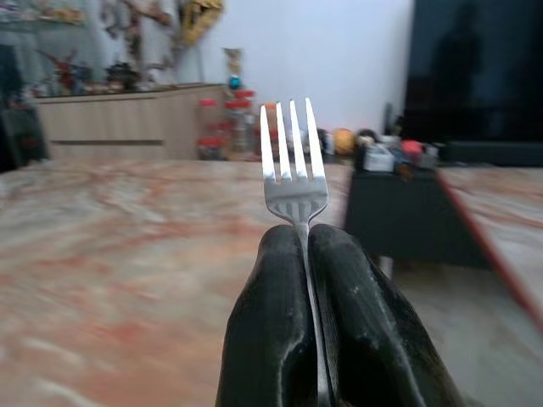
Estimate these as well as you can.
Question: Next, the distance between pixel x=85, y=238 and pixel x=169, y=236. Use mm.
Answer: 125 mm

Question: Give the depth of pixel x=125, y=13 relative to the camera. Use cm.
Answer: 138.7 cm

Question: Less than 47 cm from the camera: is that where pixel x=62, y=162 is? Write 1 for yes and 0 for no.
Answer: 0

